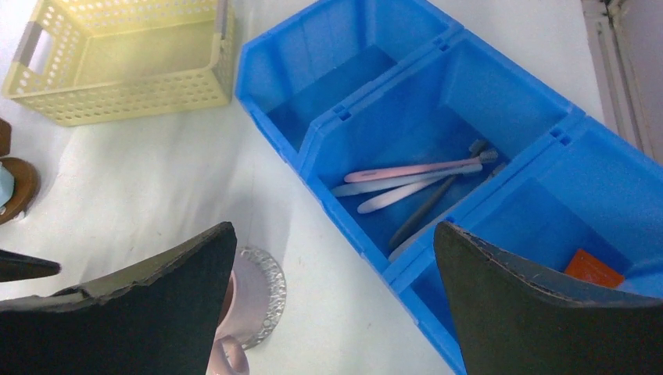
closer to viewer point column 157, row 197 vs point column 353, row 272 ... Point column 353, row 272
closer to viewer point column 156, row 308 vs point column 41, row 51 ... Point column 156, row 308
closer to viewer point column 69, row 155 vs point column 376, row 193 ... Point column 376, row 193
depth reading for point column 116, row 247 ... 42cm
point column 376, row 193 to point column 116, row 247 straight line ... 33cm
